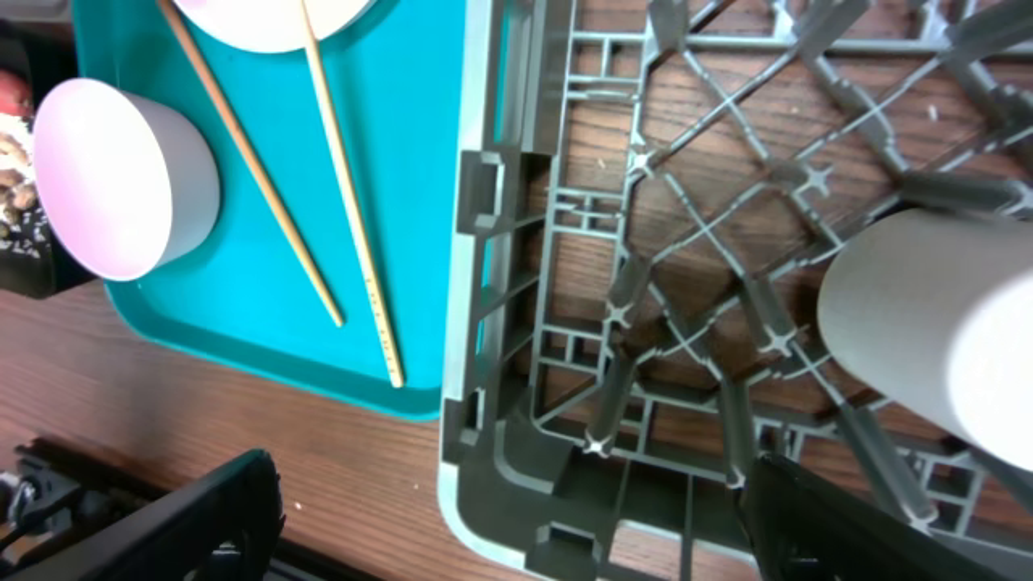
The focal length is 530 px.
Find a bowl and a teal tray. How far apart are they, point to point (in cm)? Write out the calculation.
Bowl: pixel (126, 176), depth ≈ 31.0 cm
Teal tray: pixel (228, 305), depth ≈ 36.5 cm
Offset across the image ≈ 8.5 cm
Depth offset = 36.5 - 31.0 = 5.5 cm
Straight-line distance = √(offset across the image² + depth offset²) = √(8.5² + 5.5²) = 10.1 cm
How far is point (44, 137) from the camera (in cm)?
32.3
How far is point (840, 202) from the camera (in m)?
0.229
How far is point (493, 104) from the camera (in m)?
0.177
